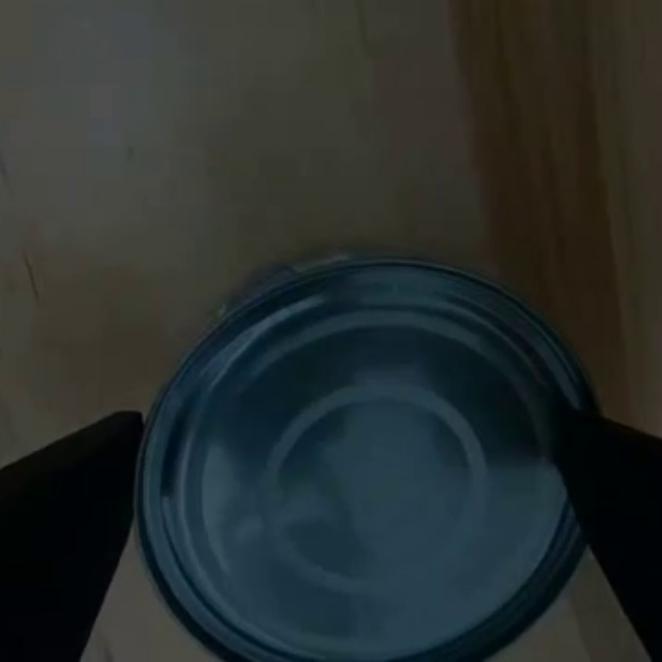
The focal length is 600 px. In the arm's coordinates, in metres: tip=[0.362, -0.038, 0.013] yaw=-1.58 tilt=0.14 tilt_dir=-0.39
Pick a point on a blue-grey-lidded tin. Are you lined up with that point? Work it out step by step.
Blue-grey-lidded tin: pixel (361, 462)
Where the gripper would land: (354, 434)
Gap right in the image ≈ 0.001 m
Gap up in the image ≈ -0.004 m
Image right, in the arm's axes = (cos(yaw), sin(yaw)) = (cos(-1.58), sin(-1.58)) = (-0.009, -1.000)
Image up, in the arm's axes = (-sin(yaw), cos(yaw)) = (1.000, -0.009)
Move = gap right × image right + gap up × image up = 0.001 × (-0.009, -1.000) + (-0.004) × (1.000, -0.009) = (-0.004, -0.001) m
Target = tip + move = (0.362, -0.038) + (-0.004, -0.001) = (0.358, -0.039) m
Distance to move = √((-0.004)² + (-0.001)²) = 0.004 m
Lined up (within 0.02 m)? 0.004 < 0.02, so yes
